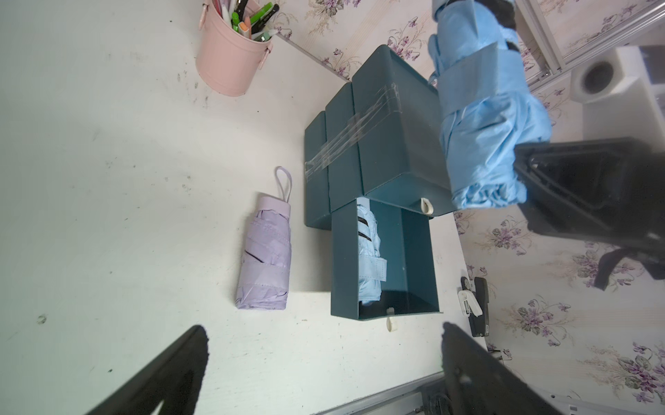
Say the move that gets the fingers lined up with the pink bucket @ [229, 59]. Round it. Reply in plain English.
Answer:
Along its own axes, the gripper should go toward the pink bucket @ [229, 59] by 6 in left and 4 in up.
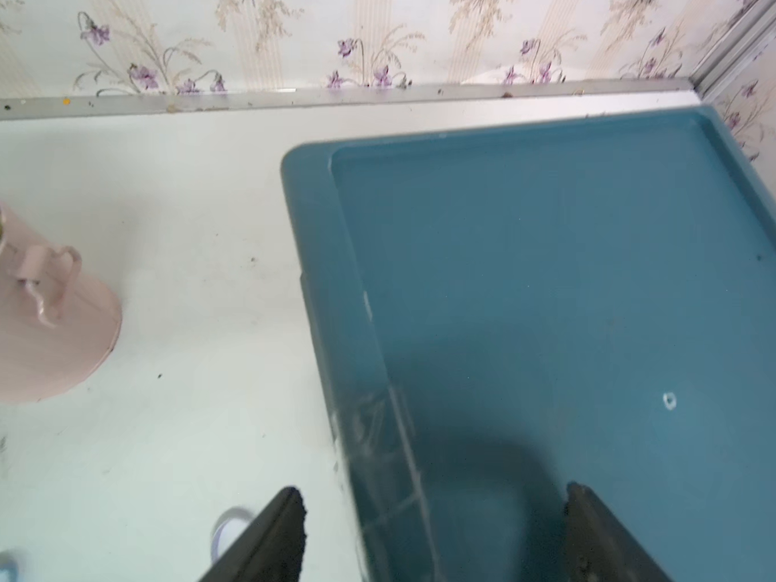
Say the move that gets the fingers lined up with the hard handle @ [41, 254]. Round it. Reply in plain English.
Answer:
Along its own axes, the gripper should go toward the hard handle @ [41, 254] by 8 in left and 0 in up.
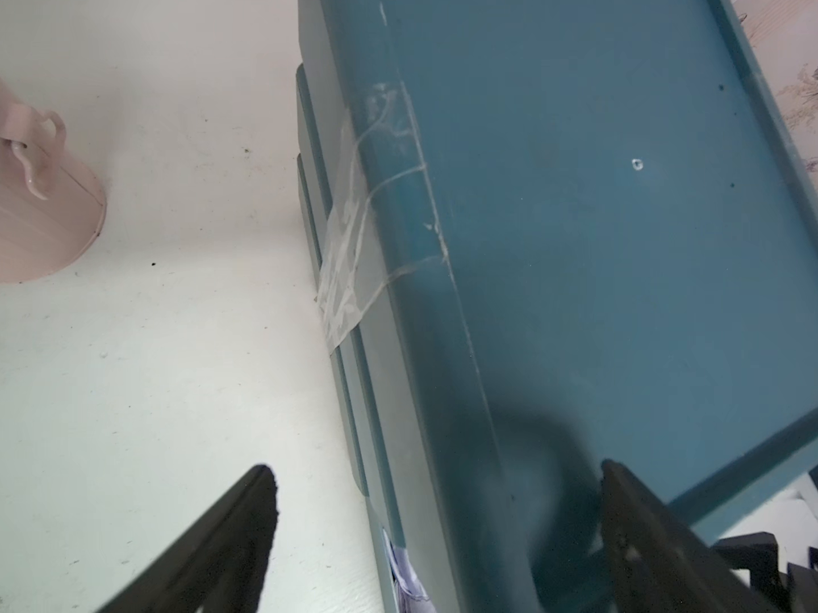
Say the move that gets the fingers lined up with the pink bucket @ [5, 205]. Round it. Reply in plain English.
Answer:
Along its own axes, the gripper should go toward the pink bucket @ [5, 205] by 9 in left and 1 in up.
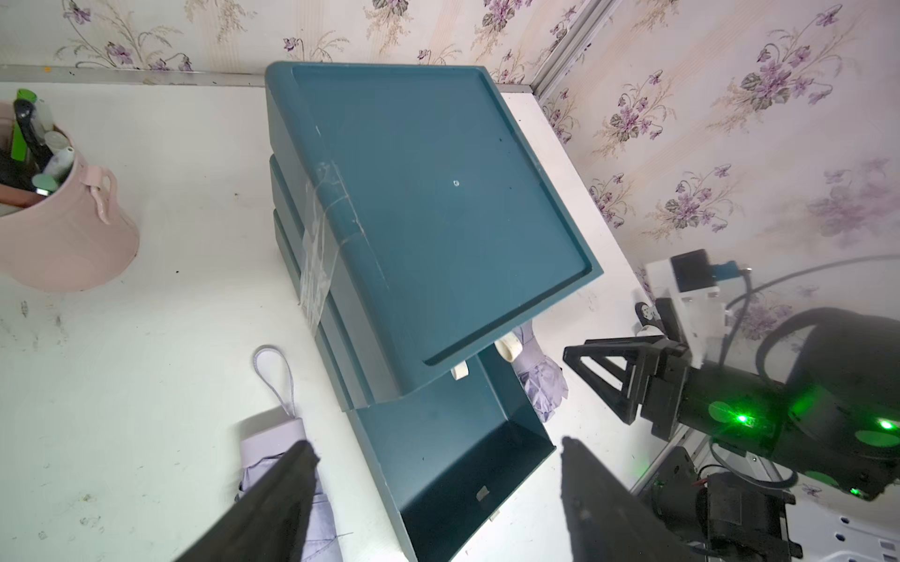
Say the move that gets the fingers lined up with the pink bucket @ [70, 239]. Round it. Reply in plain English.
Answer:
Along its own axes, the gripper should go toward the pink bucket @ [70, 239] by 12 in left and 0 in up.
